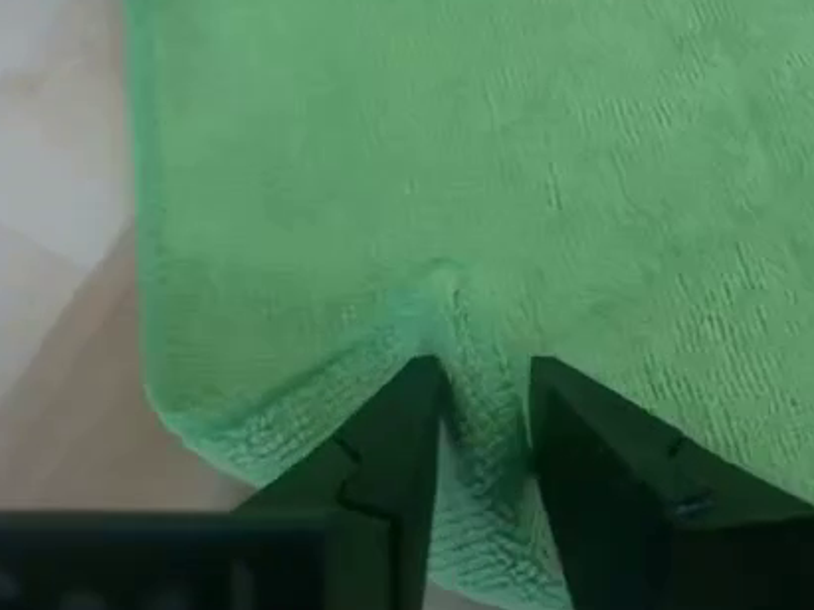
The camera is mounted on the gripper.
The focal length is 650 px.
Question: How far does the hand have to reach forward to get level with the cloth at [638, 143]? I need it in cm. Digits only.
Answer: 5.6

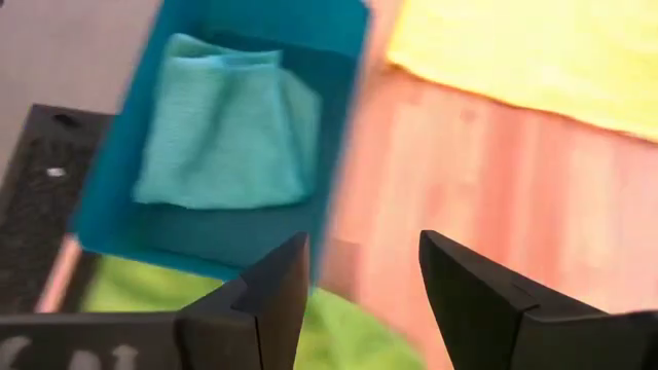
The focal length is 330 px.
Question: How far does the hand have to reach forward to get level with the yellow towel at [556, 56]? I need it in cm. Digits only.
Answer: 27.3

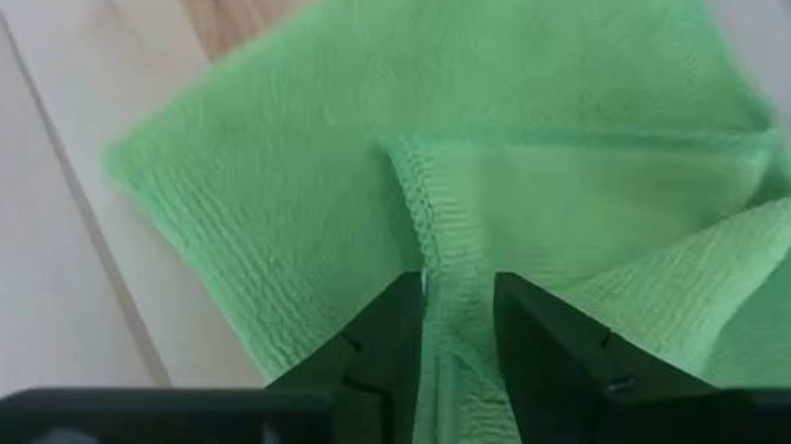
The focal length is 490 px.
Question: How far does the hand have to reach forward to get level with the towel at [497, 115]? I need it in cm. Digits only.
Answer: 3.2

